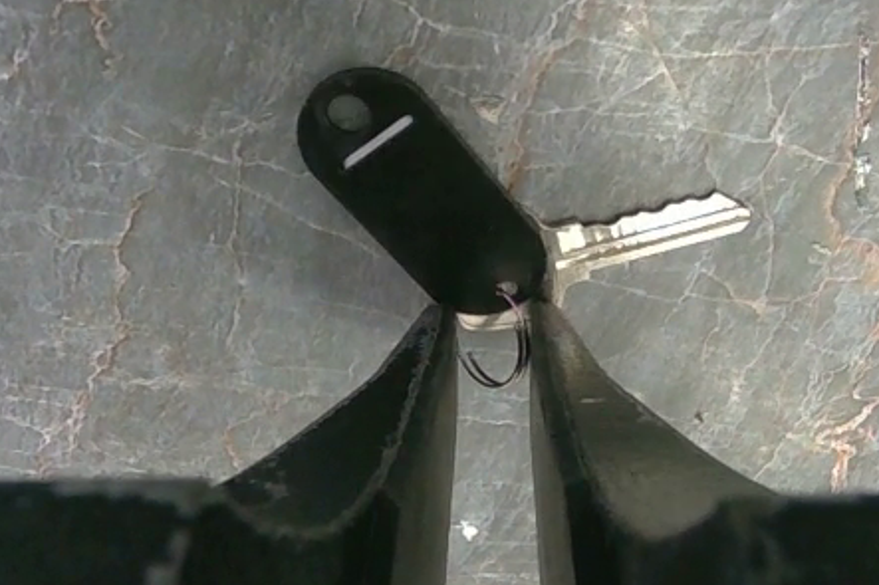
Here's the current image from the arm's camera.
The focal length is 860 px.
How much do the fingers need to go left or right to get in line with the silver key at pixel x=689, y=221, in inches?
1.3 in right.
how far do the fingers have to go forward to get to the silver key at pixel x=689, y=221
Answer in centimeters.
0.9 cm.
